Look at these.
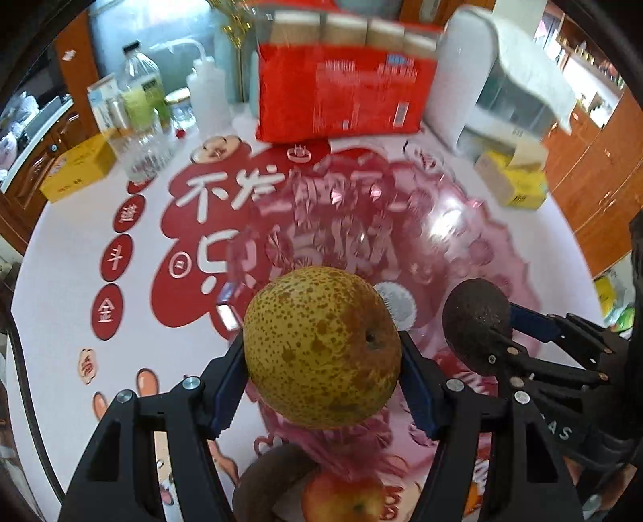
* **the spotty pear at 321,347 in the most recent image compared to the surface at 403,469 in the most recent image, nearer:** spotty pear at 321,347 in the most recent image
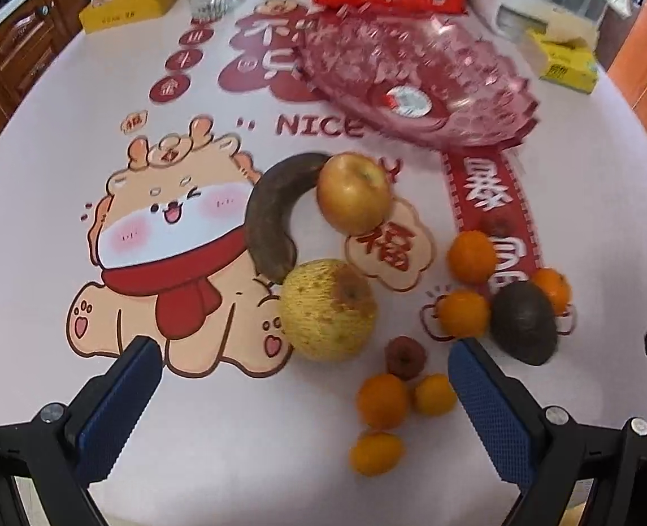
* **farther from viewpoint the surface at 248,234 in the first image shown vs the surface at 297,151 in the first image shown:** surface at 297,151 in the first image shown
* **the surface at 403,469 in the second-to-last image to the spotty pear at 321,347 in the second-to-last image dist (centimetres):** 18.8
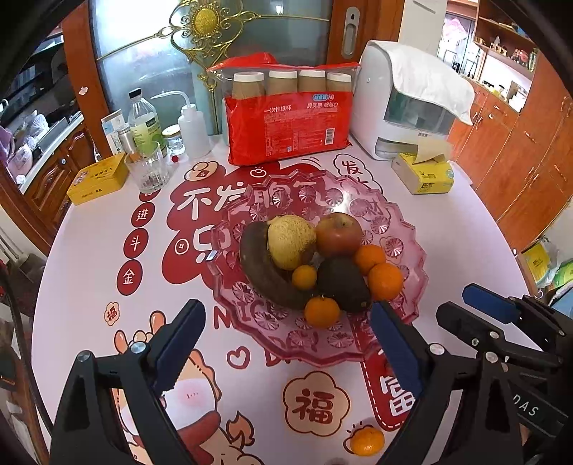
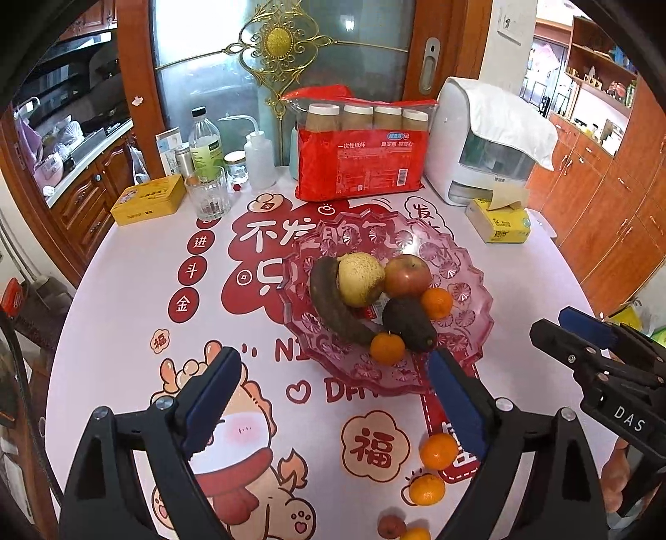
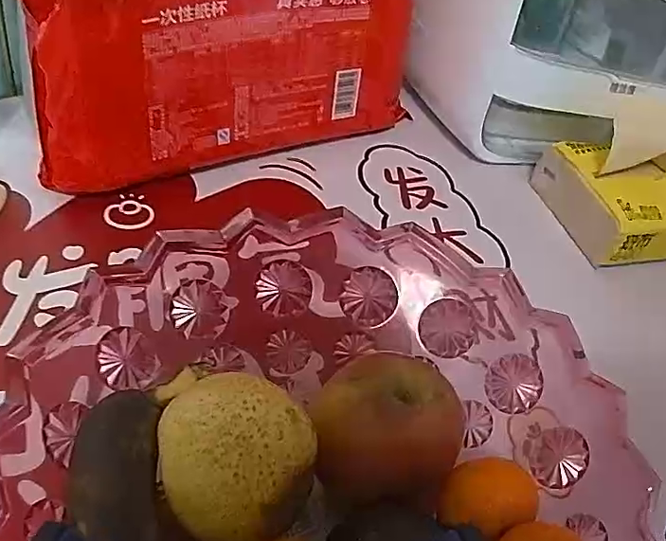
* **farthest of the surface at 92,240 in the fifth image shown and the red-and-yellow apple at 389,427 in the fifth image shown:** surface at 92,240 in the fifth image shown
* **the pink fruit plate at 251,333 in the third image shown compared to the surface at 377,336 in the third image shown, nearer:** surface at 377,336 in the third image shown
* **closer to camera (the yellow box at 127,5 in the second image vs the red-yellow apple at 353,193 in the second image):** red-yellow apple
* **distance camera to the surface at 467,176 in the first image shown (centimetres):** 34.4
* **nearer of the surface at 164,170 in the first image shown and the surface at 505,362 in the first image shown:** surface at 505,362 in the first image shown
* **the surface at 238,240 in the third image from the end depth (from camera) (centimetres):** 27.7
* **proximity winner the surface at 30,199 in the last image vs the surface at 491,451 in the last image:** surface at 491,451 in the last image
